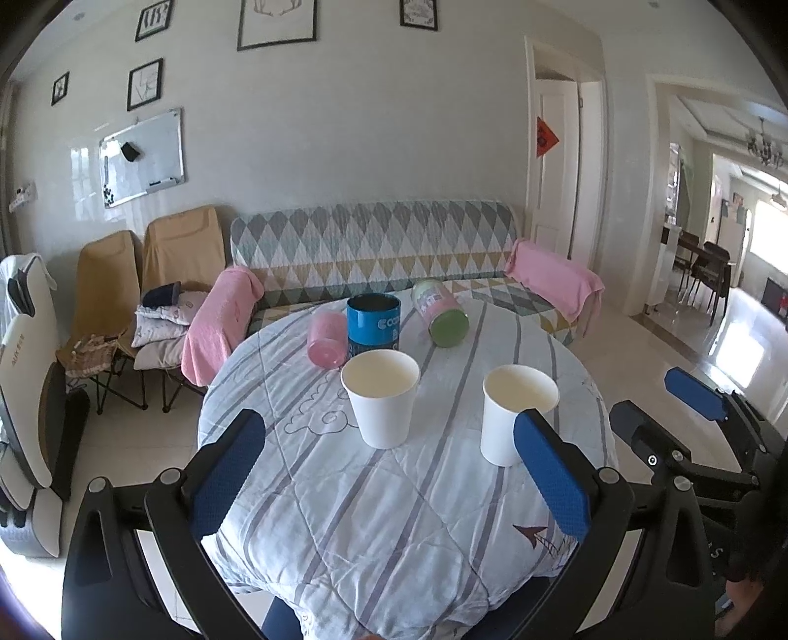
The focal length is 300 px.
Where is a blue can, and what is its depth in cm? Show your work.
Pixel: (373, 314)
Edge pixels: (347, 325), (399, 323)
Size in pixels = sqrt((399 - 347)^2 + (325 - 323)^2) = 52 px
True size ≈ 5.9 cm
Distance from the camera = focal length * true size / size in pixels = 300 * 5.9 / 52 = 34.0 cm
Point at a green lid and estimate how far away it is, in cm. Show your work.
Pixel: (449, 327)
Edge pixels: (432, 338), (468, 318)
Size in pixels = sqrt((468 - 432)^2 + (338 - 318)^2) = 41 px
True size ≈ 6.1 cm
Distance from the camera = focal length * true size / size in pixels = 300 * 6.1 / 41 = 44.6 cm
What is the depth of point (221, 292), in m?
1.026
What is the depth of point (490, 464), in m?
0.267
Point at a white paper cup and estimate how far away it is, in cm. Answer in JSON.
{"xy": [512, 387], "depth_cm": 25.9}
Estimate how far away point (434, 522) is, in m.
0.218
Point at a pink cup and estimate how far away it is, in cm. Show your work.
Pixel: (326, 345)
Edge pixels: (327, 310), (327, 368)
Size in pixels = 368 - 310 = 58 px
True size ≈ 8.4 cm
Distance from the camera = focal length * true size / size in pixels = 300 * 8.4 / 58 = 43.4 cm
